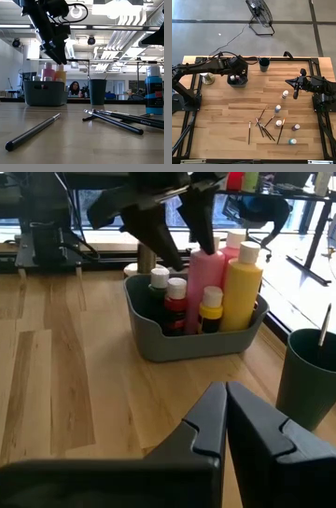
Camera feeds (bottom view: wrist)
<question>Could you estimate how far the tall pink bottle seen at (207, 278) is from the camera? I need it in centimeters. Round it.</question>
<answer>43 centimeters.</answer>
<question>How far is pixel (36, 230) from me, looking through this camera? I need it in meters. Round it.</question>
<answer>0.62 meters.</answer>
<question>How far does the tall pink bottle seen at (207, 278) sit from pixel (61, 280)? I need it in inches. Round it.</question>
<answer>14 inches.</answer>
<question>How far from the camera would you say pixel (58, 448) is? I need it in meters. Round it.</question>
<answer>0.32 meters.</answer>
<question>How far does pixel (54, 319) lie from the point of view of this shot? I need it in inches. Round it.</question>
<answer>20 inches.</answer>
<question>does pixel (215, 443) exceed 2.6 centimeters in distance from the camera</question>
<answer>Yes.</answer>
